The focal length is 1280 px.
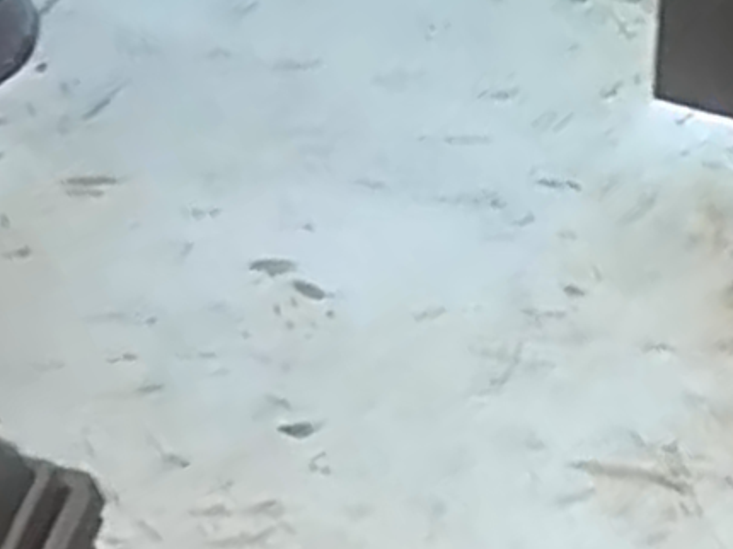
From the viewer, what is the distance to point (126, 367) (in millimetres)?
551

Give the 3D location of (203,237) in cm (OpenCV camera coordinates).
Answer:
(-7.3, -1.7, 58.7)

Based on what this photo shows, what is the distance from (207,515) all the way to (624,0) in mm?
347

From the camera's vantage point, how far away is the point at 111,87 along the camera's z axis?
25.96 inches

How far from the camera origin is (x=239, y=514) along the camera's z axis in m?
0.49

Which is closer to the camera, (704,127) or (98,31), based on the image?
(704,127)

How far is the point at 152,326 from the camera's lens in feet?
1.85

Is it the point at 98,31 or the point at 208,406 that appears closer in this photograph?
the point at 208,406

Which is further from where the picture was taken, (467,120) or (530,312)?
(467,120)

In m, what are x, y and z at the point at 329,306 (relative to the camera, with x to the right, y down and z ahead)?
(-0.015, 0.013, 0.553)

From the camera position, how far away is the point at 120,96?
2.147ft

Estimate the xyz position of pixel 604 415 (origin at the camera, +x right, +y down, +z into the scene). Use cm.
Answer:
(9.3, 5.5, 49.7)

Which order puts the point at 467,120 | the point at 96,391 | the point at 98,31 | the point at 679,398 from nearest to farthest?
the point at 679,398, the point at 96,391, the point at 467,120, the point at 98,31

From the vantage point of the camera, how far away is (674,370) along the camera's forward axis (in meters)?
0.51

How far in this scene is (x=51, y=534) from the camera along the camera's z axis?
0.38 meters

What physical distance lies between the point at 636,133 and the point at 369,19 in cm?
15.2

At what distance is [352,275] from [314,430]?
0.08m

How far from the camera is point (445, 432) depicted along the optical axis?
50.5 centimetres

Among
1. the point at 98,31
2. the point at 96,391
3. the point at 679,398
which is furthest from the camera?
the point at 98,31

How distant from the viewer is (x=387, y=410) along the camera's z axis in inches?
20.41

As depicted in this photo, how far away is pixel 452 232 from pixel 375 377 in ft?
0.26

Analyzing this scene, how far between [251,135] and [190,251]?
0.07 m

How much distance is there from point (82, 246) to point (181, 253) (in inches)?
1.93
